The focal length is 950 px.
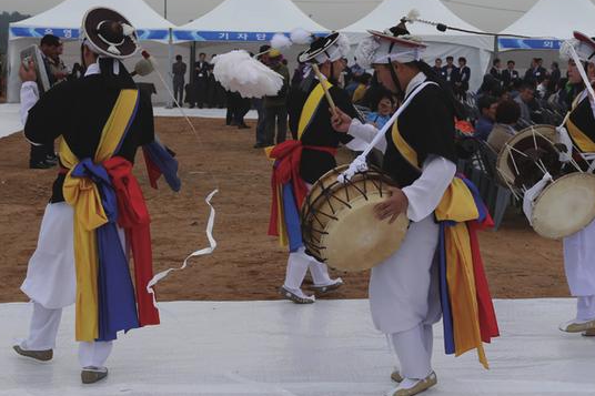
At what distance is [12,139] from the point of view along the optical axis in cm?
1611

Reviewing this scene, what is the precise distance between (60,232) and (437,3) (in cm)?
2353

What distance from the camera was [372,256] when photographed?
157 inches

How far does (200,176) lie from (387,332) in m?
8.28

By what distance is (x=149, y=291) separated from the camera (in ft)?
14.5

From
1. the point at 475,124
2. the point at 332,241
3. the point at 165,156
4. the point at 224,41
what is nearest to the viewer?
the point at 332,241

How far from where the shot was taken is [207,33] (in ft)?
83.5

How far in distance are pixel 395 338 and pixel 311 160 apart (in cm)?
186

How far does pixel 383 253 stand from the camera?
398 cm

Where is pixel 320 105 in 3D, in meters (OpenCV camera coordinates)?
(0.14, -0.57, 5.85)

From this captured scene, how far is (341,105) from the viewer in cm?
578

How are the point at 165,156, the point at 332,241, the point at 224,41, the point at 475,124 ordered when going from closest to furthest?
the point at 332,241 < the point at 165,156 < the point at 475,124 < the point at 224,41

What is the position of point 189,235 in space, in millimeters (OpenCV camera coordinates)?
(-939, 325, 8389)

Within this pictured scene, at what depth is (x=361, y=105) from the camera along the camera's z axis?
452 inches

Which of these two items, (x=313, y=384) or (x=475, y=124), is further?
(x=475, y=124)

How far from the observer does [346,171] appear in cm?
405

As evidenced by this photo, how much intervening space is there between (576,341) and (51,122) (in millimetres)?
2927

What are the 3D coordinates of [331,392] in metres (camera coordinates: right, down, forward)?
(0.15, 0.86, 4.30)

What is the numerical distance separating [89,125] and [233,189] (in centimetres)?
691

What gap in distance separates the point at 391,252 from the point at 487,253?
3970 millimetres

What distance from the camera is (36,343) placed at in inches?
185

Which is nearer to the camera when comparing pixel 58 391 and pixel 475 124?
pixel 58 391

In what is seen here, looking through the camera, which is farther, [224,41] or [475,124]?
[224,41]
